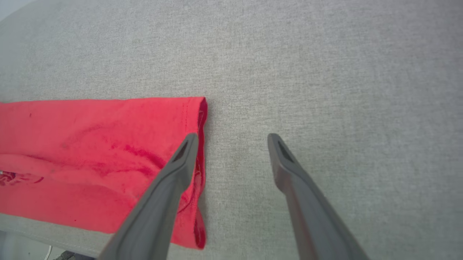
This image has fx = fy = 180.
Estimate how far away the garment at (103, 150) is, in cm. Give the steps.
Physical size ≈ 13.7 cm
Opposite edges: (103, 100), (103, 232)
Size in pixels = 232 - 100 = 132 px
Depth = focal length × physical size / size in pixels = 180 × 13.7 / 132 = 18.7 cm
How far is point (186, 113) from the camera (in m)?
0.156
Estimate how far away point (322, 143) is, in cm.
14.1
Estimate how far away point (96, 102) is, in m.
0.197
